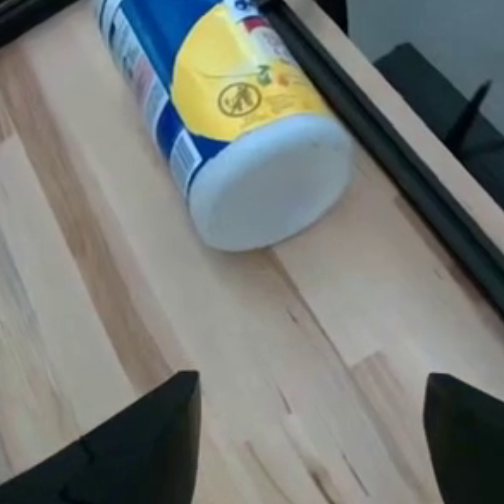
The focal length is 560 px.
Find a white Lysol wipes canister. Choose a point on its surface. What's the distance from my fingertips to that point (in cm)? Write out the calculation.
Where the fingertips would meet: at (315, 396), depth ≈ 10.9 cm
White Lysol wipes canister: at (253, 141), depth ≈ 29.7 cm
Forward = object depth − fingertip depth = 29.7 − 10.9 = 18.8 cm
Right of the fingertips ≈ -1.4 cm
Down from the fingertips ≈ -10.3 cm
Straight-line distance = √(forward² + right² + down²) = √(18.8² + (-1.4)² + (-10.3)²) = 21.5 cm
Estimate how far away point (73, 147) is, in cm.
46.3
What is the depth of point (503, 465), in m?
0.078
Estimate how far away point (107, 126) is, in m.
0.462
